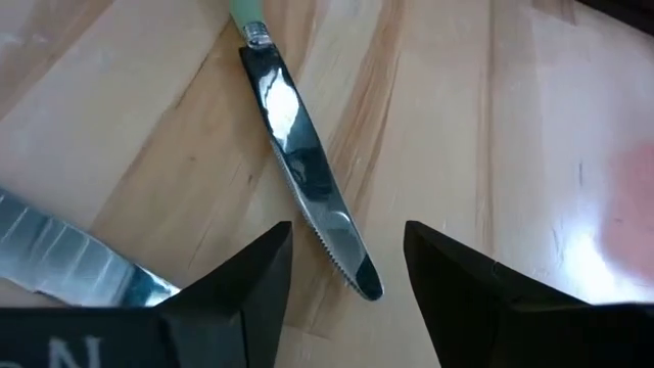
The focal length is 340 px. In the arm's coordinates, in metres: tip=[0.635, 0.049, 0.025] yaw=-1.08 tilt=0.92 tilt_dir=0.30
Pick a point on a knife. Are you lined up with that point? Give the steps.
Knife: at (298, 149)
Where the gripper would land if lowered straight down: (353, 244)
Error right in the picture: about -0.021 m
Error up in the picture: about 0.031 m
Picture right, in the arm's axes = (cos(yaw), sin(yaw)) = (cos(-1.08), sin(-1.08)) = (0.471, -0.882)
Picture up, in the arm's axes = (-sin(yaw), cos(yaw)) = (0.882, 0.471)
Move = error right * picture right + error up * picture up = -0.021 * (0.471, -0.882) + 0.031 * (0.882, 0.471) = (0.017, 0.033) m
Target = tip + move = (0.635, 0.049) + (0.017, 0.033) = (0.652, 0.082) m
Distance to move = sqrt(0.017^2 + 0.033^2) = 0.037 m
Lined up (within 0.02 m)? 0.037 >= 0.02, so no
